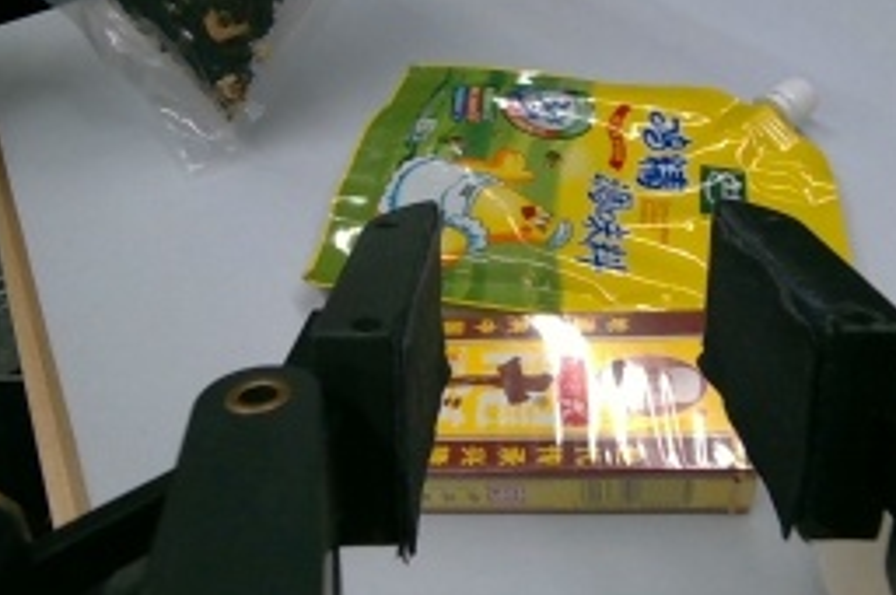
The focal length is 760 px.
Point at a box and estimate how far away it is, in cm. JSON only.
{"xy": [586, 428], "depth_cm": 22.0}
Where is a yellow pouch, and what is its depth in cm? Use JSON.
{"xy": [575, 169], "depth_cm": 32.4}
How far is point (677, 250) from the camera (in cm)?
29.0
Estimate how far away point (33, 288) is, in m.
0.326
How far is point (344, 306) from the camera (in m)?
0.078
